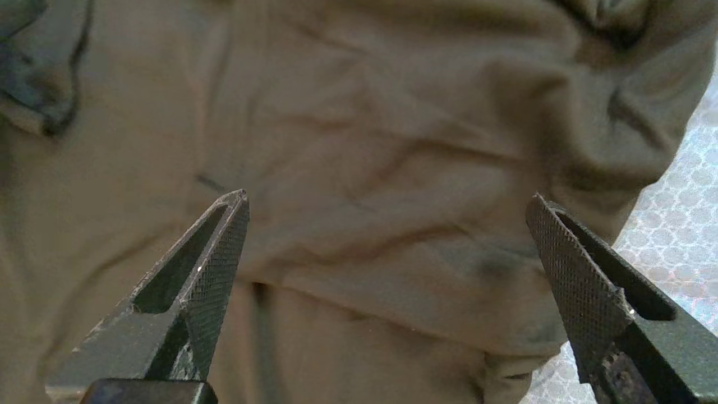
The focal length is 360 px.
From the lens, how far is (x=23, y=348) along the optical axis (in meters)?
0.206

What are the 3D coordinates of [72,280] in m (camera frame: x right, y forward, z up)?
(-0.158, 0.195, -0.043)

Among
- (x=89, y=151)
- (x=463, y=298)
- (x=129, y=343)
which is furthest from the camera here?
(x=89, y=151)

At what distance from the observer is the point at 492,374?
5.53 inches

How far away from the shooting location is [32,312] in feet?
0.668

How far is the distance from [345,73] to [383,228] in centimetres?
6.8

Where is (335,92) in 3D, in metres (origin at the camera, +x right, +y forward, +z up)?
(-0.010, 0.153, 0.047)

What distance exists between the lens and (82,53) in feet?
0.642

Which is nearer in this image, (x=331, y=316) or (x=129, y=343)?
(x=129, y=343)

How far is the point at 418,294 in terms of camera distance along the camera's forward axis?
0.478 ft

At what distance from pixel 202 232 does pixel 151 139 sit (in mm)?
119

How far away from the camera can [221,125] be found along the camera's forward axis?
16.7 cm

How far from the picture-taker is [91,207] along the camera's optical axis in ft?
0.626

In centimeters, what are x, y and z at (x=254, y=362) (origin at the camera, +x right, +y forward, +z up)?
(-4.9, 16.5, -7.3)

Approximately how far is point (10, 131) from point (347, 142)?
0.691ft

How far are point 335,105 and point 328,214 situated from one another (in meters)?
0.047

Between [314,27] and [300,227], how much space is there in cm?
8.6

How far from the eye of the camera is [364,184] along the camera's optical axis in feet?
0.502

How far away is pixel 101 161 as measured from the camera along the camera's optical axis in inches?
7.43

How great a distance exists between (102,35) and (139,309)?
0.190m

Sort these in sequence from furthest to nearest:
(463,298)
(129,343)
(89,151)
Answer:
(89,151), (463,298), (129,343)

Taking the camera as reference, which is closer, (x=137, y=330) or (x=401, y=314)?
(x=137, y=330)
